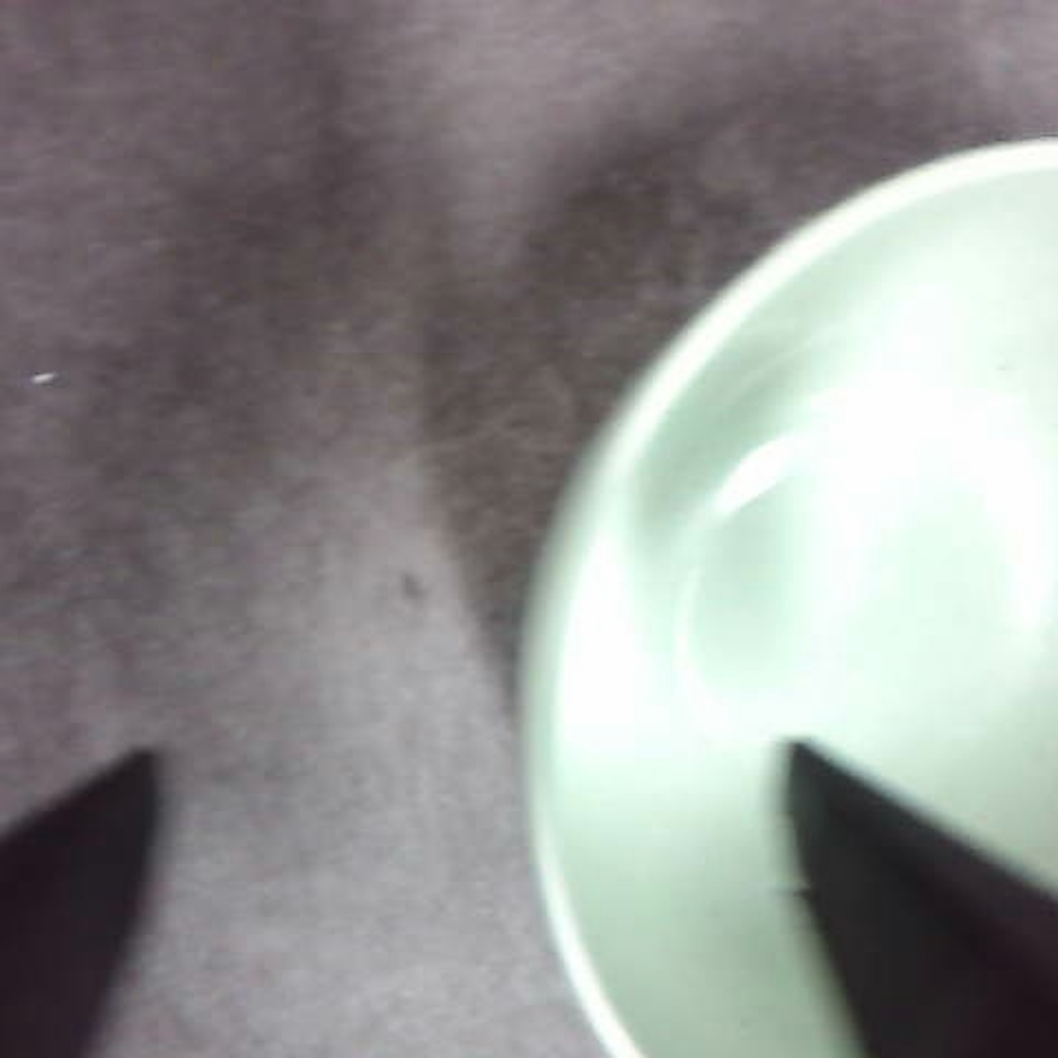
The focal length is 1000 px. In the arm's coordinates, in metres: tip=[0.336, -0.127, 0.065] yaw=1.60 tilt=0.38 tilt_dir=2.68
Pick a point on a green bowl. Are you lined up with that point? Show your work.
Green bowl: at (900, 594)
Where the gripper would land: (433, 702)
Gap right in the image ≈ 0.080 m
Gap up in the image ≈ 0.017 m
Image right, in the arm's axes = (cos(yaw), sin(yaw)) = (cos(1.60), sin(1.60)) = (-0.029, 1.000)
Image up, in the arm's axes = (-sin(yaw), cos(yaw)) = (-1.000, -0.029)
Move = gap right × image right + gap up × image up = 0.080 × (-0.029, 1.000) + 0.017 × (-1.000, -0.029) = (-0.019, 0.080) m
New position = tip + move = (0.336, -0.127) + (-0.019, 0.080) = (0.317, -0.047) m
Distance to move = √((-0.019)² + 0.080²) = 0.082 m
Lined up (within 0.02 m)? 0.082 ≥ 0.02, so no
